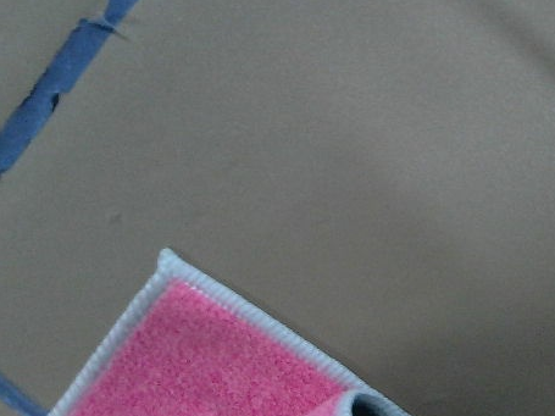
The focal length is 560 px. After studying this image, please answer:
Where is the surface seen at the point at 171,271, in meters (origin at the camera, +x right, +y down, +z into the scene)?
(-0.036, 0.021, 0.193)

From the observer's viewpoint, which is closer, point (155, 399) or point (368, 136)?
point (368, 136)

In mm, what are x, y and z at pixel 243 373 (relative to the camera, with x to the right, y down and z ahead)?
(-12, 58, 199)

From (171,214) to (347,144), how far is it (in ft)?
0.21

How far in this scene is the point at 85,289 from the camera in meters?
0.20

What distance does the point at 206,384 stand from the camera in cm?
20.2

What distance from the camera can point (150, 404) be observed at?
206 millimetres

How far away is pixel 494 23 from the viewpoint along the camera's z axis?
0.544 feet

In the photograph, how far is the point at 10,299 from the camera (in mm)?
205

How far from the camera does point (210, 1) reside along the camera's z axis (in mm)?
174

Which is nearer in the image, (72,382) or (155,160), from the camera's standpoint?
(155,160)

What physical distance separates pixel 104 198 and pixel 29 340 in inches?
2.40

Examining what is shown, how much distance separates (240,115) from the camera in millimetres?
181

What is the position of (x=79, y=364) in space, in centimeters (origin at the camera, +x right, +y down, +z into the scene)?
(-7.0, 5.6, 20.8)

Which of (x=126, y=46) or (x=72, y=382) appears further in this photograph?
(x=72, y=382)

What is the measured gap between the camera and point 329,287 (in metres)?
0.19

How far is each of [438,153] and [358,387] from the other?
8.5 centimetres

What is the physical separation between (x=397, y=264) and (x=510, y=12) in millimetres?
86

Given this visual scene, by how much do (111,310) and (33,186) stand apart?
0.05m

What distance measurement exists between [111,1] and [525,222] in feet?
0.49

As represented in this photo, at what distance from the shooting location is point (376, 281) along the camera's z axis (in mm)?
189
